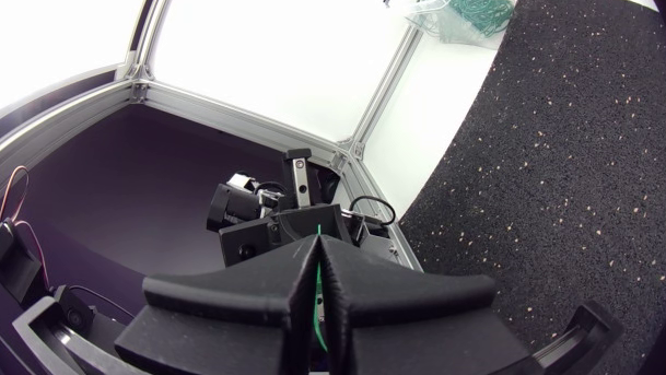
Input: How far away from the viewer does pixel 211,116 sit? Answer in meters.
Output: Around 0.653 meters.
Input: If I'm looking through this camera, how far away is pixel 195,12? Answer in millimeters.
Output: The depth is 505 millimeters.
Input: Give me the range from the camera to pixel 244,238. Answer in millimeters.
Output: 199 millimeters or so.
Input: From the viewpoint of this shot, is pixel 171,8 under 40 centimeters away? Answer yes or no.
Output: No
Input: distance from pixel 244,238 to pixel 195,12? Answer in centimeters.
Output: The distance is about 70.6 centimeters.
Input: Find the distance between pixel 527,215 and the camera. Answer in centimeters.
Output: It's about 25.1 centimeters away.
